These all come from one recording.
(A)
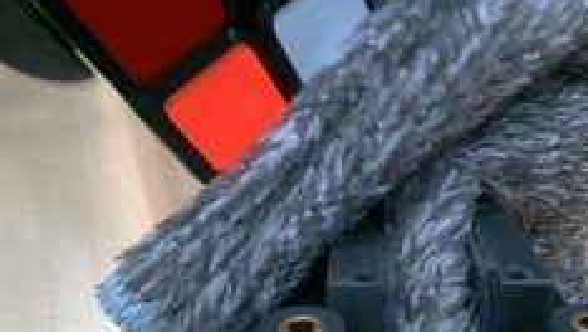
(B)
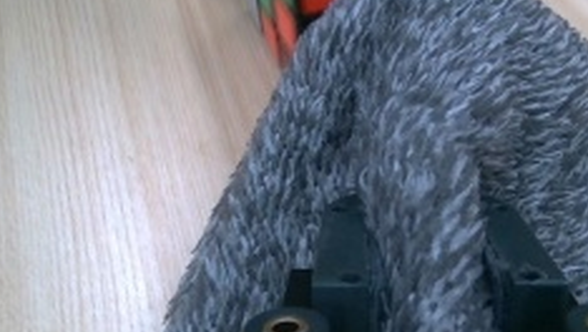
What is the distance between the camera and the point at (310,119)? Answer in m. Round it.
0.10 m
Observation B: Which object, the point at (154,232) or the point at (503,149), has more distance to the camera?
the point at (154,232)
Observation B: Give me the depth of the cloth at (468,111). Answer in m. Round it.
0.09 m
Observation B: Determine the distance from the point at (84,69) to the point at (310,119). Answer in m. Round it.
0.13 m
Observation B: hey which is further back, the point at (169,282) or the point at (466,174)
the point at (169,282)
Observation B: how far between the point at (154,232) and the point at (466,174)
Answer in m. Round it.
0.10 m
